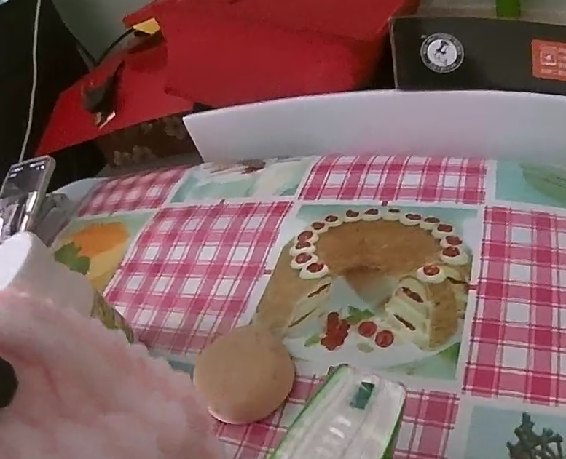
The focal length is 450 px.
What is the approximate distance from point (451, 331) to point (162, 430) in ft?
0.434

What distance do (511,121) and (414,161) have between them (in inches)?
3.27

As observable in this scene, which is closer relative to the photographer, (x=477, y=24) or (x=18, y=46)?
(x=477, y=24)

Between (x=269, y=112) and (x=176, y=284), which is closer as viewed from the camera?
(x=176, y=284)

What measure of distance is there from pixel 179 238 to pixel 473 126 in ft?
0.739

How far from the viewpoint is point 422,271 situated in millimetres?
223

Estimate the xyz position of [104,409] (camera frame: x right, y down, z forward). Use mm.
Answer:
(-63, 58, 136)

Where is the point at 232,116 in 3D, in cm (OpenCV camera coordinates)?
(-4.6, -10.5, 39.7)

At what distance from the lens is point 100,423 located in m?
0.131

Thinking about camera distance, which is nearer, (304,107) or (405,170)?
(405,170)

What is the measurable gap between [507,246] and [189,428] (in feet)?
0.587

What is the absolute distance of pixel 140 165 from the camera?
25.74 inches

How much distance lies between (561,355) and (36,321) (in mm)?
210

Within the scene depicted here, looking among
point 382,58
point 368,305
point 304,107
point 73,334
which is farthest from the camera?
point 304,107

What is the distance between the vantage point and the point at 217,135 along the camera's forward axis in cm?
41.7

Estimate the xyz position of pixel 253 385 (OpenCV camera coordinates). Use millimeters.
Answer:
(-13, 68, 188)

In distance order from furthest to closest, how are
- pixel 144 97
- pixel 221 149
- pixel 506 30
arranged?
pixel 144 97, pixel 221 149, pixel 506 30

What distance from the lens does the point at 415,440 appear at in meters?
0.158

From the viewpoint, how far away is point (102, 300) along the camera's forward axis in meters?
0.223

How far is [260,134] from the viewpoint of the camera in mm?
396

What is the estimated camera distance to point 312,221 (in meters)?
0.275

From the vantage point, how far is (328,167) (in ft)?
1.029

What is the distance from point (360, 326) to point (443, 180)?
116mm
